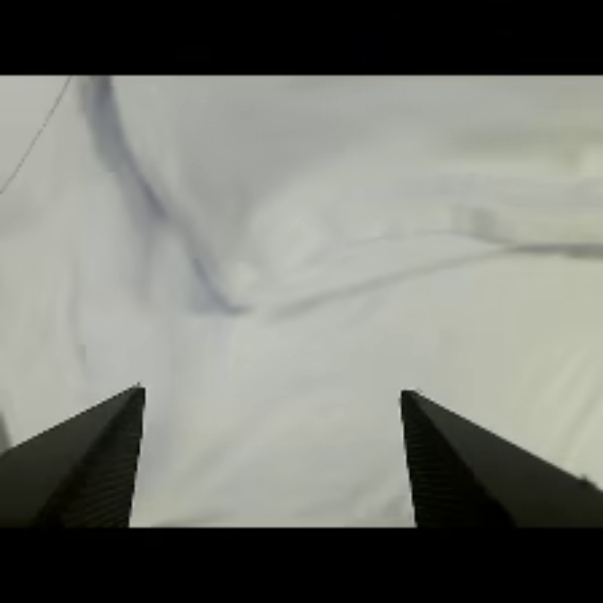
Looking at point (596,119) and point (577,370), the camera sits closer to point (596,119).
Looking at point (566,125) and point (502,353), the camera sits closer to point (566,125).
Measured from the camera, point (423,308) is 29 centimeters away.
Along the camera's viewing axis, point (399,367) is 30 centimeters out.
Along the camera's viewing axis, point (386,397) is 31 centimeters out.
